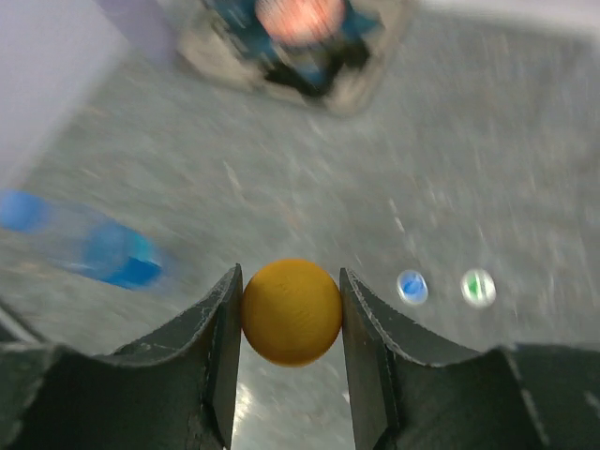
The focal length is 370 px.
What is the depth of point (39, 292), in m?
0.52
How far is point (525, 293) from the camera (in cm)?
38.7
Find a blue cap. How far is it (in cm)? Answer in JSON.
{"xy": [22, 208], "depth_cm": 29.1}
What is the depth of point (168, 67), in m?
0.64
